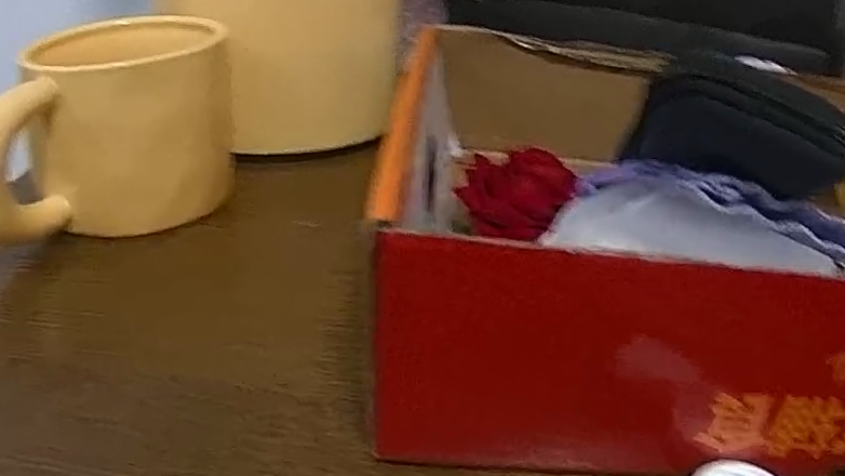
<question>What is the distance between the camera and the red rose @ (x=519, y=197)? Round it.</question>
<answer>12 inches</answer>
